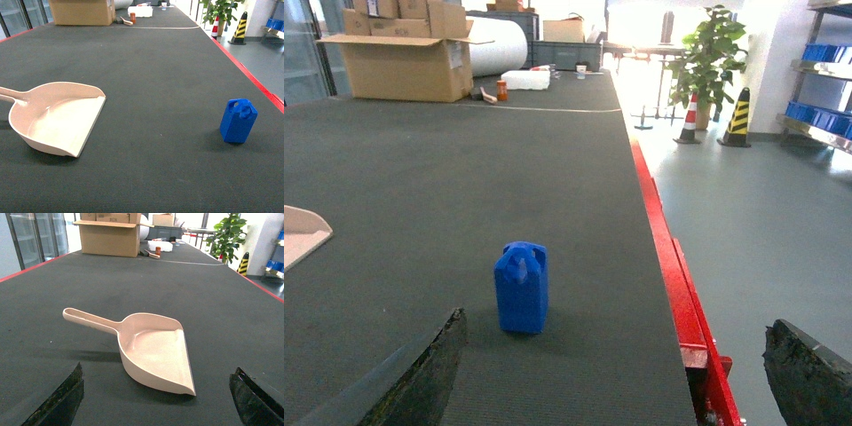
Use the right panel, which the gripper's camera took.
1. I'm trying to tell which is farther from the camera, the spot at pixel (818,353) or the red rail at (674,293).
red rail at (674,293)
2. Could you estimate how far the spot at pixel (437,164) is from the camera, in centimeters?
83
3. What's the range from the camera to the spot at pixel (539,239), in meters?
0.53
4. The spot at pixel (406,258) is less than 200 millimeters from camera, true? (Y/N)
N.
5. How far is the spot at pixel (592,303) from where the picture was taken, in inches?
16
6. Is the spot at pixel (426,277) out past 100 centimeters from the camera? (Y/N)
N.
